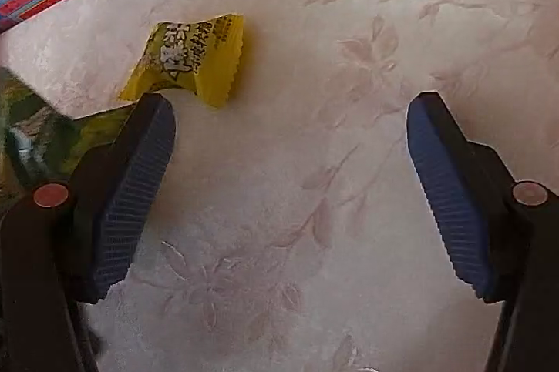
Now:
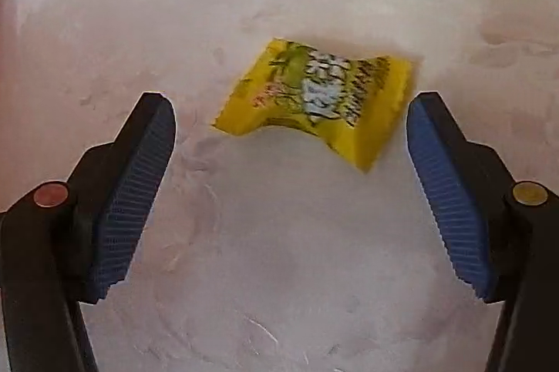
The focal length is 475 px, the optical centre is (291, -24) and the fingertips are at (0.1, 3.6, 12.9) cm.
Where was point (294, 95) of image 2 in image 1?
[155, 60]
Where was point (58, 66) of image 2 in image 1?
[37, 86]
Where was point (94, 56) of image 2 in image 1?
[59, 72]
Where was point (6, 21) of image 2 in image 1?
[4, 65]
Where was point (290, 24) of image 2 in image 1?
[172, 9]
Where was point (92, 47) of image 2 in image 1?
[57, 66]
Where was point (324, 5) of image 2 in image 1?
out of view
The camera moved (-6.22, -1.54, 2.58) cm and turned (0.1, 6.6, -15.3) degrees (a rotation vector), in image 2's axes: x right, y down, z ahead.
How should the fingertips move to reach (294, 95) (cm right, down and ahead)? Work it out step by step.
Same point in image 1: (155, 60)
Lens distortion: small
With the camera's turn undone = (155, 60) rotated by (-0.1, -6.6, 15.3) degrees = (75, 16)
Shift in x = 75 - 294 = -219 px
Pixels from centre = 75 - 291 = -216 px
Depth = (focal length * move right - pixels from centre * move ahead) / shift = (475 * (-6.22) - (-216) * 2.58) / (-219) = (-2954.5 - (-557.28)) / (-219) = -2397.22 / (-219) = 10.9 cm
Right of the camera = (x - centre x) * depth / focal length = (294 - 291) * 10.9 / 475 = 0.1 cm
Down from the camera = (y - centre y) * depth / focal length = (95 - (-24)) * 10.9 / 475 = 2.7 cm
Offset = (right, down, depth) - fingertips = (0.1, 2.7, 10.9) - (0.1, 3.6, 12.9) = (0.0, -0.9, -2.0) cm
Is that point where the fingertips would close? maybe
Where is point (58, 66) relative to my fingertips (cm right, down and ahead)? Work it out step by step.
Same point in image 1: (37, 86)
Lens distortion: too large to triangulate
Depth by eye ≈ 14.3 cm
Right of the camera ≈ -7.8 cm
Down from the camera ≈ 3.0 cm
Offset = (right, down, depth) - fingertips = (-7.8, 3.0, 14.3) - (0.1, 3.6, 12.9) = (-7.9, -0.6, 1.4) cm
Is that point where the fingertips would close? no
